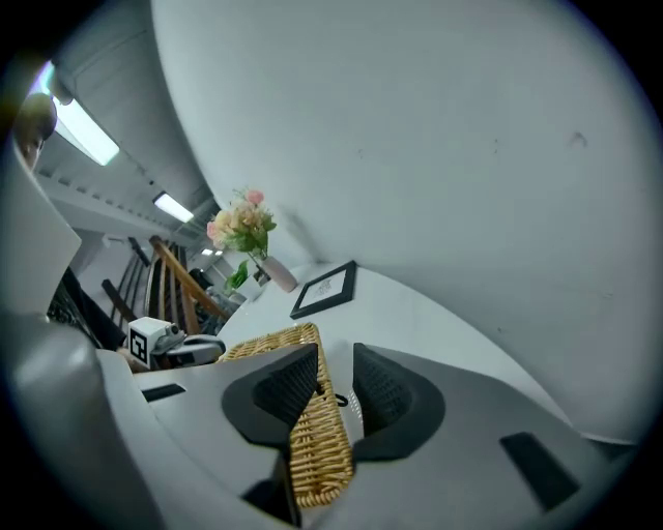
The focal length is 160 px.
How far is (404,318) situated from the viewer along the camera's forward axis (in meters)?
0.192

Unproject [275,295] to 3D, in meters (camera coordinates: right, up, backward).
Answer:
(-0.234, -0.116, -0.594)

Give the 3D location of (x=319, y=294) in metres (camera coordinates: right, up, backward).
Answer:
(-0.033, -0.065, -0.354)

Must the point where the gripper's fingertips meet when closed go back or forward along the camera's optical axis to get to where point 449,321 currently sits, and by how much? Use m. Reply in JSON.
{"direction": "forward", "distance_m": 0.044}

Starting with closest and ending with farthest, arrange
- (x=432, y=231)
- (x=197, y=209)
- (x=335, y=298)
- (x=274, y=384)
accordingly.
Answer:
1. (x=274, y=384)
2. (x=432, y=231)
3. (x=335, y=298)
4. (x=197, y=209)

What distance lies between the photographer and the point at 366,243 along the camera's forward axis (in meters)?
0.285

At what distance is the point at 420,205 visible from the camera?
157 mm

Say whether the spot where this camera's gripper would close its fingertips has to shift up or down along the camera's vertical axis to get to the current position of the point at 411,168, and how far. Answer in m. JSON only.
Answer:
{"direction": "up", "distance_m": 0.152}

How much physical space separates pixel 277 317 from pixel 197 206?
13.556ft

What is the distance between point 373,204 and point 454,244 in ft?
0.381

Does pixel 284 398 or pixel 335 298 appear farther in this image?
pixel 335 298

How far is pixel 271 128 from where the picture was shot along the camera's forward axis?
215mm

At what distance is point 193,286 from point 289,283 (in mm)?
2836

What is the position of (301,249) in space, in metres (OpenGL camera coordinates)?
(-0.122, 0.062, -0.588)

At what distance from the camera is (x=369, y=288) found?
0.283m

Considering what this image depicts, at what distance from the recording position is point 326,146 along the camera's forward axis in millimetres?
182

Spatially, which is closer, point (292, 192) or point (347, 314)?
point (347, 314)

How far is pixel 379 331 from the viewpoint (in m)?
0.201

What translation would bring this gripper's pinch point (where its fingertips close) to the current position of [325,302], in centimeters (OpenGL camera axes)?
(-1.0, -2.1, -20.5)

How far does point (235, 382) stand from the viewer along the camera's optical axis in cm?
5.0

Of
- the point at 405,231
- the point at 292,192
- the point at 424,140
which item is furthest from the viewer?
the point at 292,192

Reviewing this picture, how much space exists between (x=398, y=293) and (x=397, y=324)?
55 millimetres

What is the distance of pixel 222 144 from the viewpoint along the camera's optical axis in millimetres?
399

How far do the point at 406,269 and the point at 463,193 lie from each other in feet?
0.509

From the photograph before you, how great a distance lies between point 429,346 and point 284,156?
1.221 ft

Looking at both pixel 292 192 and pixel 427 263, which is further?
pixel 292 192

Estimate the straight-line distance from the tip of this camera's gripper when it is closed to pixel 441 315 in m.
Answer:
0.147
